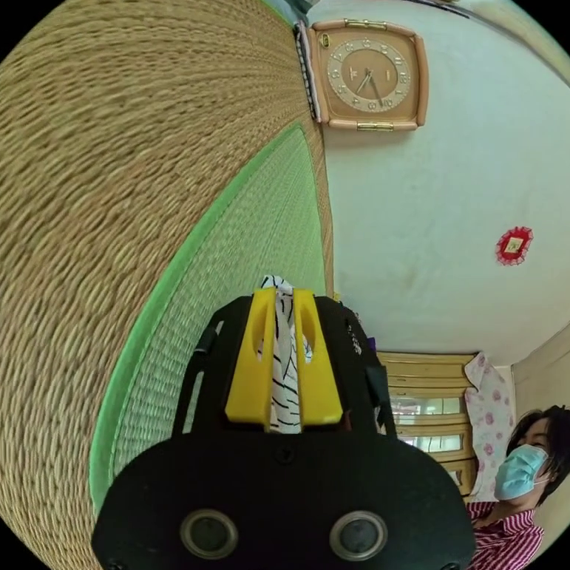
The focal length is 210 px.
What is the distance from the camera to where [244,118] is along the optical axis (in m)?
0.173

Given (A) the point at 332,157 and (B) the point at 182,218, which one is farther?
(A) the point at 332,157

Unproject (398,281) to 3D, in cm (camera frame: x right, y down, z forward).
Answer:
(64.9, -2.8, 108.8)

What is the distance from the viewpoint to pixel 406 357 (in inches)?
66.69

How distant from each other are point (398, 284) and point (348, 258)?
35.9cm

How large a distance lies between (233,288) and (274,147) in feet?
0.683

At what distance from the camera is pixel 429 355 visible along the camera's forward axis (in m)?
1.631

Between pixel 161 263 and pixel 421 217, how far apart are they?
967 millimetres

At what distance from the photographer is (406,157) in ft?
1.935

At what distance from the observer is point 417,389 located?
1.473 m

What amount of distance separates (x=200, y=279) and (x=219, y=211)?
0.057 metres

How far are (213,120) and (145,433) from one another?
8.71 inches

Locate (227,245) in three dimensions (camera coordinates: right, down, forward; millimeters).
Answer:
(-49, -34, 171)

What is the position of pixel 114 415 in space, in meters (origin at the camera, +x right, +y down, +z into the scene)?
(-0.084, 0.062, 0.067)

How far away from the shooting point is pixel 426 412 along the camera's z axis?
134.1 centimetres

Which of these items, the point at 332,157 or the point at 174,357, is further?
the point at 332,157

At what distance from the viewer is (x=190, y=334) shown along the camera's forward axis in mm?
128

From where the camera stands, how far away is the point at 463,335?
1328 mm

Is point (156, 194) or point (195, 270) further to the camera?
point (195, 270)

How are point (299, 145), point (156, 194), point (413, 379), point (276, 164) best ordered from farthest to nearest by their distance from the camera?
point (413, 379)
point (299, 145)
point (276, 164)
point (156, 194)

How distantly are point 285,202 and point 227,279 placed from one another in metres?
0.194

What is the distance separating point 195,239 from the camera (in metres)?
0.133

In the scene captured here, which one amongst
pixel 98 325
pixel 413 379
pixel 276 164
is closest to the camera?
pixel 98 325
